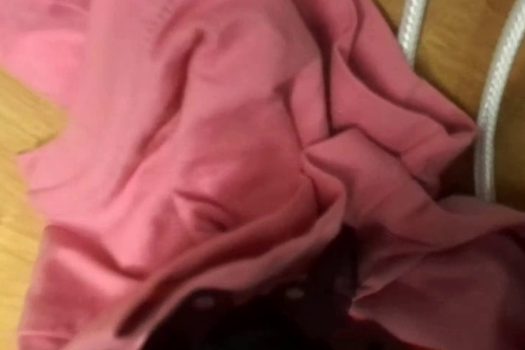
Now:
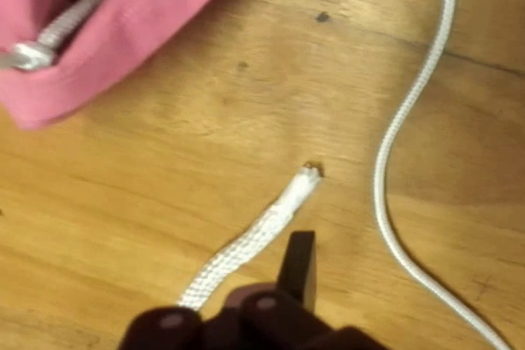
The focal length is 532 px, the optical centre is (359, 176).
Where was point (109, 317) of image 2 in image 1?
out of view
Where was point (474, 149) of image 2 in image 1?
out of view
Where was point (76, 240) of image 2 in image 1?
out of view
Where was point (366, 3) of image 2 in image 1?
out of view
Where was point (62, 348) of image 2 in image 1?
out of view
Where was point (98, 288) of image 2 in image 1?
out of view
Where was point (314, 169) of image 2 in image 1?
out of view
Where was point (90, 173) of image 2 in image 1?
out of view
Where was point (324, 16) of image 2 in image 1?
out of view
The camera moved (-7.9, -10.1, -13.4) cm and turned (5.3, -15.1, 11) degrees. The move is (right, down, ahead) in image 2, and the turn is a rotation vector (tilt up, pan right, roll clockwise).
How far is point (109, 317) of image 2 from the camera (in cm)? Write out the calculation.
Same point in image 1: out of view, so can't triangulate
Depth by eye ≈ 34.1 cm
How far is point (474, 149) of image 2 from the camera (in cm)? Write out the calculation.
Same point in image 1: out of view, so can't triangulate
Depth by eye ≈ 25.6 cm
